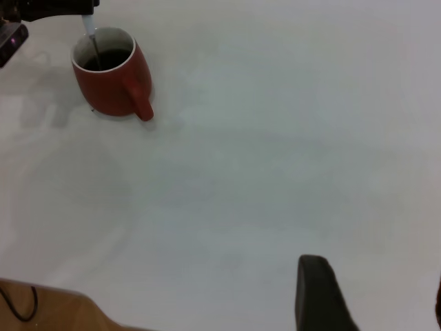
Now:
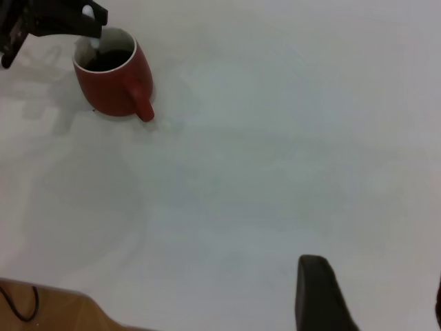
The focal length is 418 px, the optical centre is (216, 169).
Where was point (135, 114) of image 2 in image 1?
[134, 114]
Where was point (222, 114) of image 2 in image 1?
[221, 113]
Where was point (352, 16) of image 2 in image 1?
[351, 16]
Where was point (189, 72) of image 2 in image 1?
[188, 71]
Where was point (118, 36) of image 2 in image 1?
[117, 36]
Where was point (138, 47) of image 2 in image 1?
[137, 47]
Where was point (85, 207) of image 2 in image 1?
[83, 207]
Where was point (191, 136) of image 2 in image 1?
[190, 135]
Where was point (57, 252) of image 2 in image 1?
[55, 251]
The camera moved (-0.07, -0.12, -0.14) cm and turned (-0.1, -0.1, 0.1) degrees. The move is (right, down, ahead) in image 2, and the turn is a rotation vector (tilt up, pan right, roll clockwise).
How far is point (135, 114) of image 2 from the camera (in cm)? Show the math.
Match in image 1: (134, 114)
Lens distortion: small
Corrected for the turn = (134, 114) rotated by (0.1, 0.1, -0.1) degrees = (135, 113)
Disparity in y = 113 - 114 = -1 px, too small to triangulate
Depth by eye ≈ 59.3 cm
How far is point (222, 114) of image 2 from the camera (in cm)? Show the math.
Match in image 1: (221, 113)
Lens distortion: small
Corrected for the turn = (221, 113) rotated by (0.1, 0.1, -0.1) degrees = (222, 112)
Disparity in y = 112 - 114 = -2 px, too small to triangulate
Depth by eye ≈ 59.1 cm
